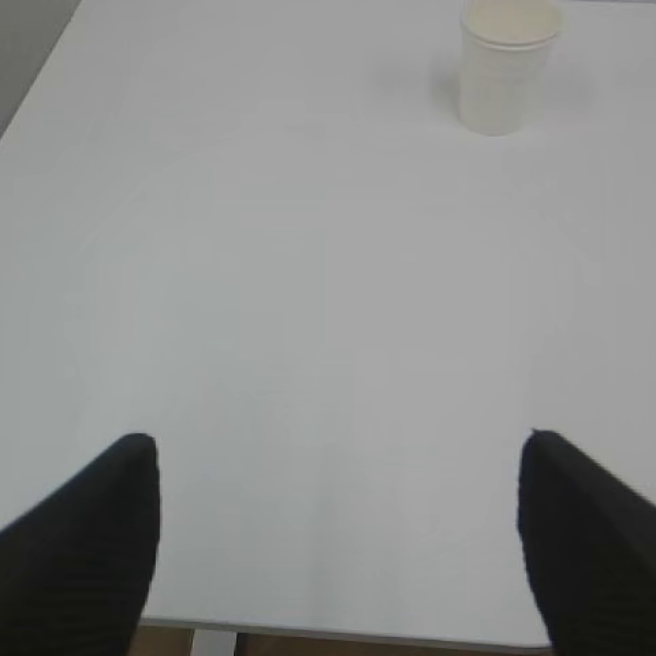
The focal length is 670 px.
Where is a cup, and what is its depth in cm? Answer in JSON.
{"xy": [509, 64], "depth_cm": 49.1}
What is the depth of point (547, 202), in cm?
49.3
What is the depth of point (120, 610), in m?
0.092
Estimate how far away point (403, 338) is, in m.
0.419
